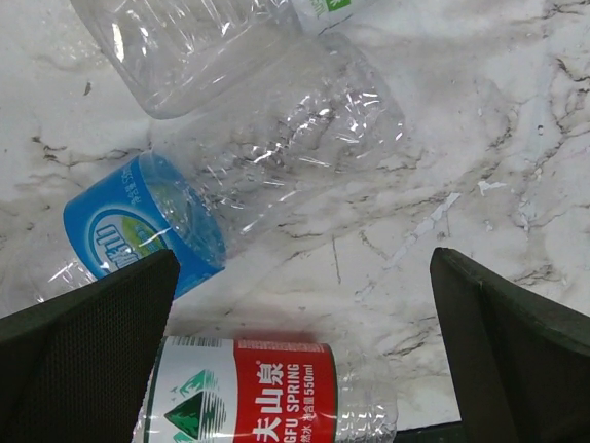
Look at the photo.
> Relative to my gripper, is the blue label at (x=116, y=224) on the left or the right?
left
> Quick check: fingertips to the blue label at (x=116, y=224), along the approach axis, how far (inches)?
1.0 inches
